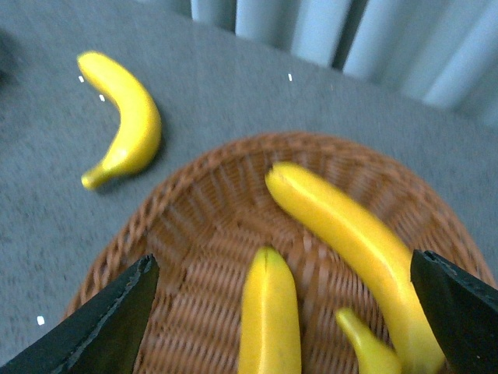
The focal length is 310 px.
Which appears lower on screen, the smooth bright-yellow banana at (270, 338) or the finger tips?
the smooth bright-yellow banana at (270, 338)
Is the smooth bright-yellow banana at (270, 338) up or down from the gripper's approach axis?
down
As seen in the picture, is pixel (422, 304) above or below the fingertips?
below
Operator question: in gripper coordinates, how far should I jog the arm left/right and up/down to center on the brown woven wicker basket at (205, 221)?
left 4.6 cm, down 8.5 cm
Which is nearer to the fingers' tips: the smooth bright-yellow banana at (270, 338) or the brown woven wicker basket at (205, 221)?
the smooth bright-yellow banana
